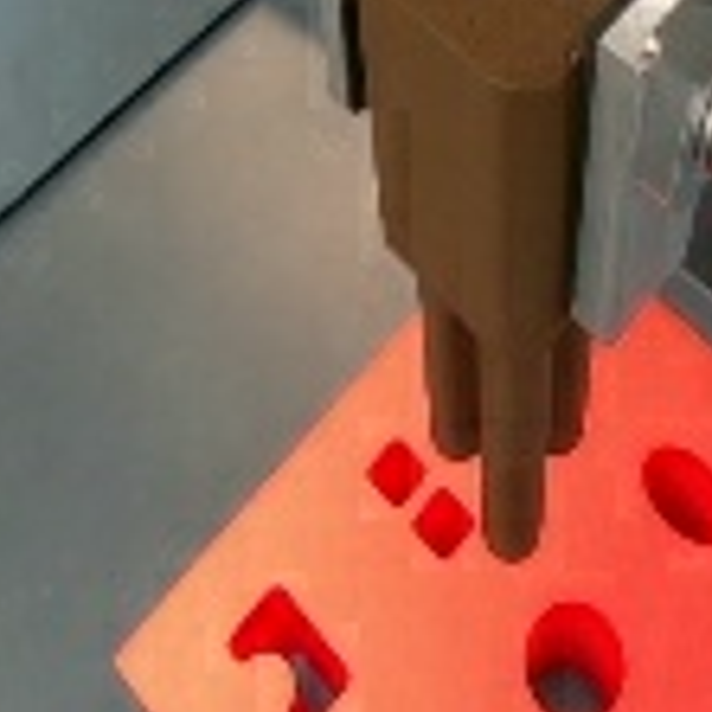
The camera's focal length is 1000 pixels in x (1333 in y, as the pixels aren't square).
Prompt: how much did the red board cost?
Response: i can't tell its price from the photo.

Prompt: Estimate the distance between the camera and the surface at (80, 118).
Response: 540 mm

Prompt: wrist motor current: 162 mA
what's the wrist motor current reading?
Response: the wrist motor current is 162 mA.

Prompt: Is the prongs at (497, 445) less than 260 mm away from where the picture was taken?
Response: yes

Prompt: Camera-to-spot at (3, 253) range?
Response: 517 mm

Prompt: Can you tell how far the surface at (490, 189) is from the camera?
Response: 119 mm

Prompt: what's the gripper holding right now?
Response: a brown piece with prongs

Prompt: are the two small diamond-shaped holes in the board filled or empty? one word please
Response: empty

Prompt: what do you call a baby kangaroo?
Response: a baby kangaroo is called a joey.

